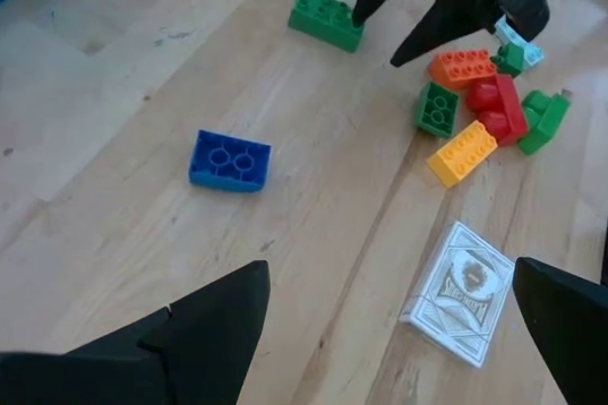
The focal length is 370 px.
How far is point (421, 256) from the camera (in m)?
0.29
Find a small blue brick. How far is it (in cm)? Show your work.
Location: (230, 158)
Edge pixels: (193, 156), (268, 173)
Size in pixels = √((268 − 193)² + (173 − 156)²) = 77 px
Real size ≈ 4.9 cm
Distance from the camera = focal length × real size / size in pixels = 370 × 4.9 / 77 = 23.5 cm
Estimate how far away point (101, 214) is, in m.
0.23
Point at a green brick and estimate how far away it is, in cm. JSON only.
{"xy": [436, 109], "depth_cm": 32.4}
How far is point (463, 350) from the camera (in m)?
0.26
